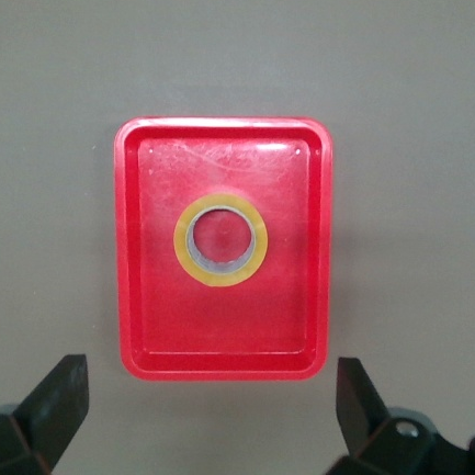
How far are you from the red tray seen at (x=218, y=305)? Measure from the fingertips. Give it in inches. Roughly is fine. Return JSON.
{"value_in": 16}
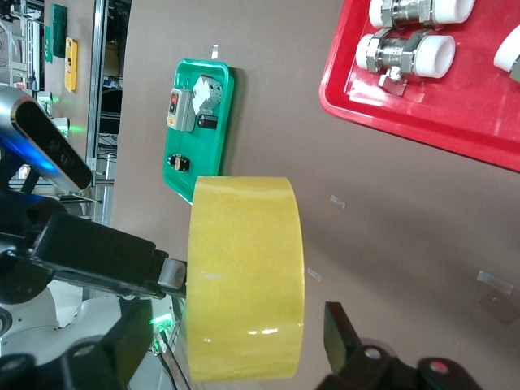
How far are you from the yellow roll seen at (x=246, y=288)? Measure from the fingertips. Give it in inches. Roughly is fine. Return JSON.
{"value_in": 1}
